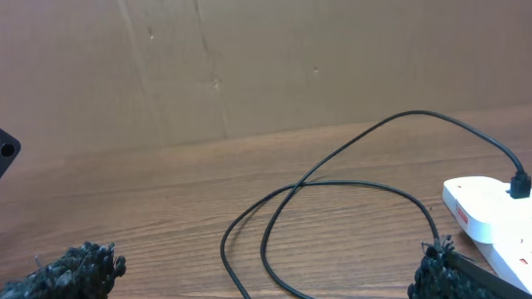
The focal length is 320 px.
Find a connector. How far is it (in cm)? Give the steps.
Location: (521, 179)
Edges: (520, 172), (520, 198)
Apparent span = 198 − 172 = 26 px
Real span ≈ 2.3 cm
Distance = focal length × real span ÷ apparent span = 320 × 2.3 ÷ 26 = 28.3 cm
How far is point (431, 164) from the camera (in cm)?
44.6
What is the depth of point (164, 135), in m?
0.672
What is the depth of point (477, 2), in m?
0.515
